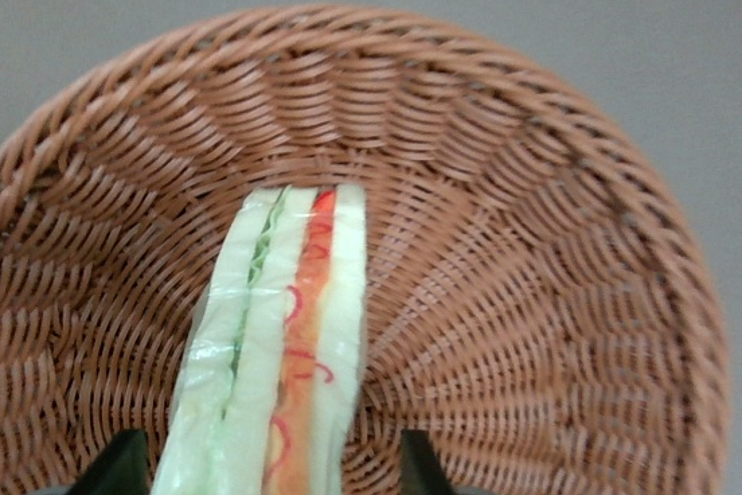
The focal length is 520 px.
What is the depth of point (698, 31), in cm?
22.1
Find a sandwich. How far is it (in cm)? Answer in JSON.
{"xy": [278, 351], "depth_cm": 14.9}
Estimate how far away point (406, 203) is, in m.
0.21
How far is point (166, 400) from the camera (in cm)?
22.5
